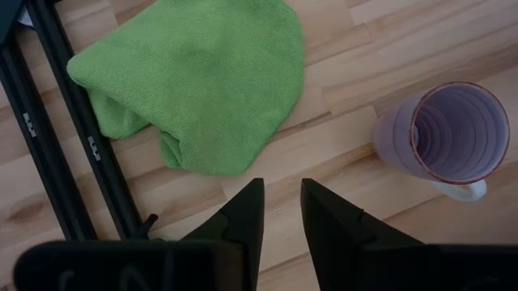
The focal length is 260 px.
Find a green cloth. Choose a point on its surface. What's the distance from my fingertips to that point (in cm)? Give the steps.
Where the fingertips would meet: at (285, 193), depth ≈ 11.0 cm
Green cloth: at (193, 72), depth ≈ 27.9 cm
Forward = object depth - fingertip depth = 27.9 - 11.0 = 16.9 cm
Right of the fingertips ≈ -8.2 cm
Down from the fingertips ≈ -10.0 cm
Total distance = √(forward² + right² + down²) = √(16.9² + (-8.2)² + (-10.0)²) = 21.3 cm
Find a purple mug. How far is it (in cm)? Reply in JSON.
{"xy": [443, 133], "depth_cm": 27.6}
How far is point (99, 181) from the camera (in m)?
0.285
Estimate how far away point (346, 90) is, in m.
0.319
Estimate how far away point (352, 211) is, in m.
0.075
